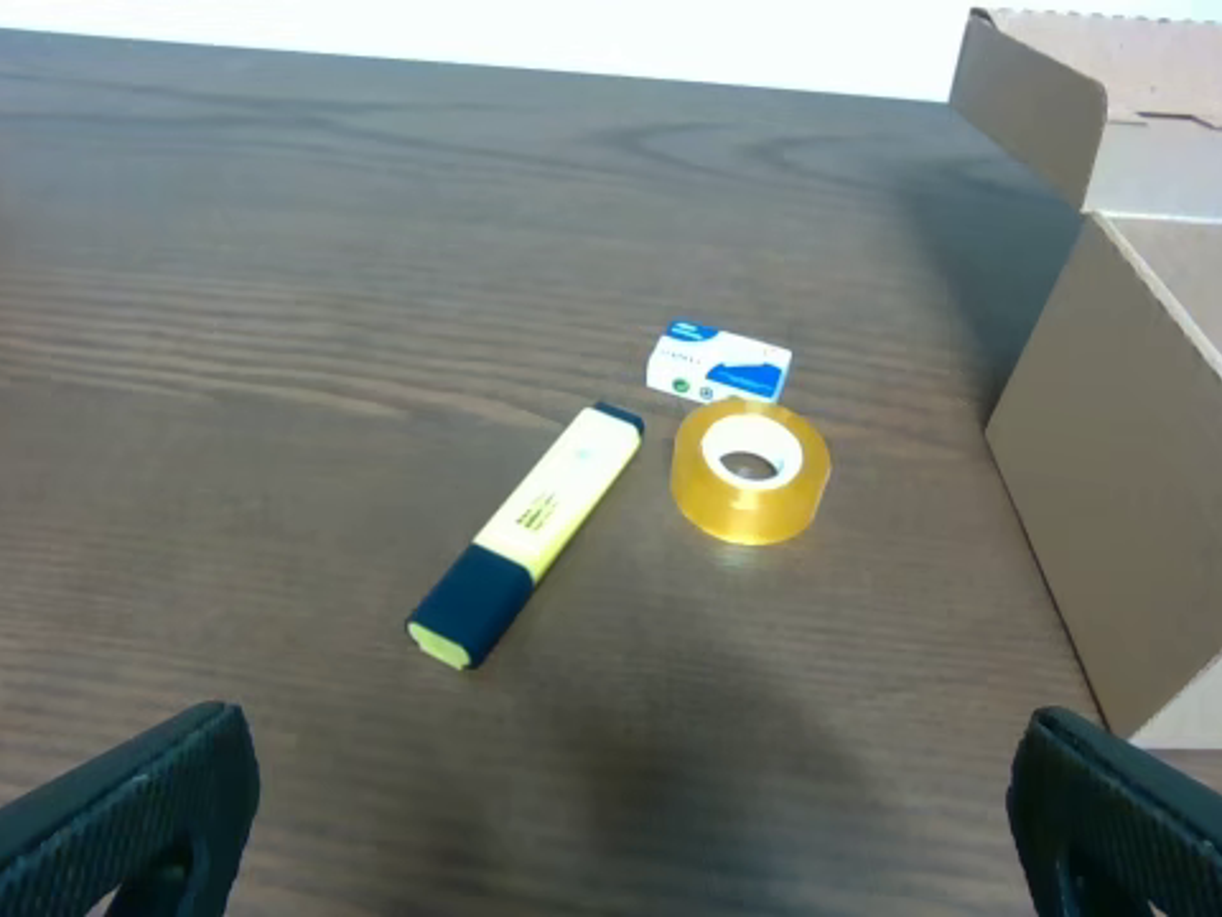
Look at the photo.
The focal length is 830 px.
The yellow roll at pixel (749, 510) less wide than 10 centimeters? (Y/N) Y.
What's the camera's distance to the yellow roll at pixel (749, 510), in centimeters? 28.1
